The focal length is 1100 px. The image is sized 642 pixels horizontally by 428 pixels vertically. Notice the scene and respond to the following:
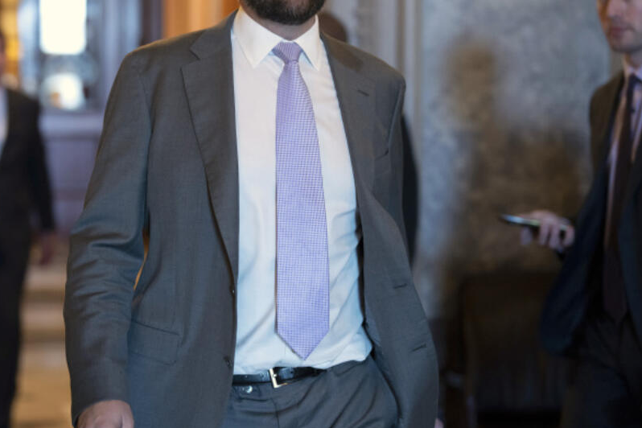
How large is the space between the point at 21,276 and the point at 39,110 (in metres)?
0.87

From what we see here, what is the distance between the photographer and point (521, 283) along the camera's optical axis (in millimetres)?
4001

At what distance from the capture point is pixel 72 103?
10.2 meters

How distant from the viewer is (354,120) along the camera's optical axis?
6.85ft

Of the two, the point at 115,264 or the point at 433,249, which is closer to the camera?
the point at 115,264

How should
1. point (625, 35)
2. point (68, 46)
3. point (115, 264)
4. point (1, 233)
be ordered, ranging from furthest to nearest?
point (68, 46), point (1, 233), point (625, 35), point (115, 264)

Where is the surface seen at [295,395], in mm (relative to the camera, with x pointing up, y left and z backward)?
(-322, 45, -1966)

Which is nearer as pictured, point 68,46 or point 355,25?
point 355,25

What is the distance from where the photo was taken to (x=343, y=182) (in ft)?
6.72

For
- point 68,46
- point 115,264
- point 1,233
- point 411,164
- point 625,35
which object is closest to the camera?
point 115,264

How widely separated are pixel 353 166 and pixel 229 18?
400 mm

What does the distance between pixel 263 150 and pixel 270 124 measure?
6 centimetres

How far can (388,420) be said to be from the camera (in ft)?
6.89

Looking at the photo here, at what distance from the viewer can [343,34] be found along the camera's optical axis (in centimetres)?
370

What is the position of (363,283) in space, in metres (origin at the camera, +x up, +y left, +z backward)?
(-0.13, -0.08, -2.07)

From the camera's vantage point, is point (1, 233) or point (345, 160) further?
point (1, 233)

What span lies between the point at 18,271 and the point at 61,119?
5.13 meters

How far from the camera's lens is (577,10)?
421 centimetres

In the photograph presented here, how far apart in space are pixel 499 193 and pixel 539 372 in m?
0.70

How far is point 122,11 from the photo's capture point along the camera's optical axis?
1019 cm

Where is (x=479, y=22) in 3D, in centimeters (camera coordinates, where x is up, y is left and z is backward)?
(72, -59, -413)

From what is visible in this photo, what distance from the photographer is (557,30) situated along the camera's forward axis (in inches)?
165

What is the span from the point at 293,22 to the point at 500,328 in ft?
7.04
